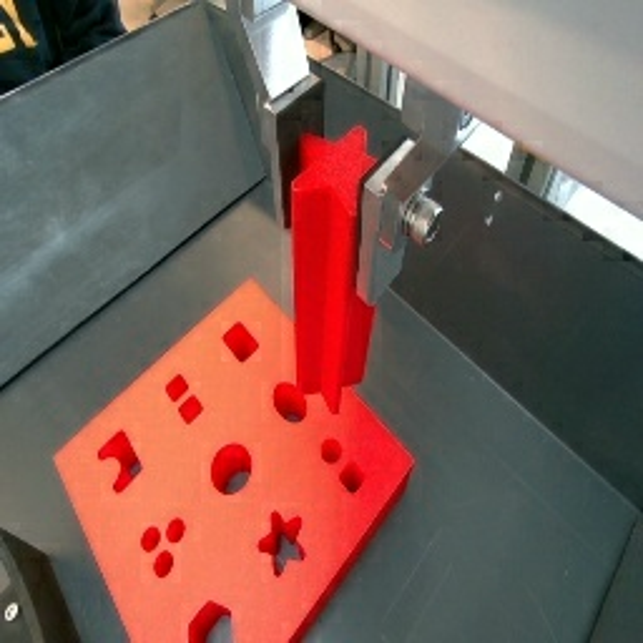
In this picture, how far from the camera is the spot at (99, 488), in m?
0.334
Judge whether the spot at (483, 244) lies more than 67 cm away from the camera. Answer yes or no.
no
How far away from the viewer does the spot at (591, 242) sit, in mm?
288
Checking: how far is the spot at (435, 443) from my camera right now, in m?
0.396
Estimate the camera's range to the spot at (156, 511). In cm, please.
32.4
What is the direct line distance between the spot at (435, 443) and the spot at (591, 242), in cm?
19.3
